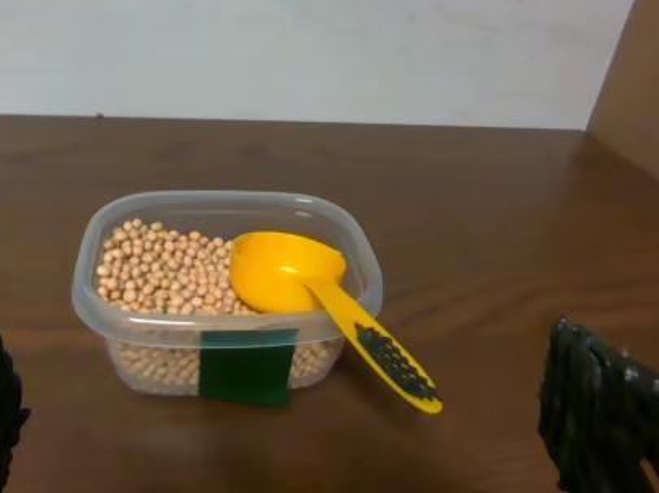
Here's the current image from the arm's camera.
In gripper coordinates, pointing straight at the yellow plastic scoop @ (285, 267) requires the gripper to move down.
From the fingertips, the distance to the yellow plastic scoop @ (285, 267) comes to 0.193 m.
